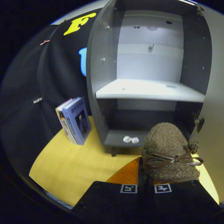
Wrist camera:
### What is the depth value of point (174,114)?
47.5 centimetres

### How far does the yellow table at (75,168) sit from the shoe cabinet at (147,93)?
46.0 centimetres

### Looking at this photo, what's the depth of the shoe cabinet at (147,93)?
25.3 centimetres

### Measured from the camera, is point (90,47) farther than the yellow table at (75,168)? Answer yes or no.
No

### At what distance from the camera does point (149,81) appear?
42.1 centimetres

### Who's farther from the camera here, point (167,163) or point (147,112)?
Point (147,112)

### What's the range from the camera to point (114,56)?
40.6 centimetres

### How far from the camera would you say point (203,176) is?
20.3 centimetres

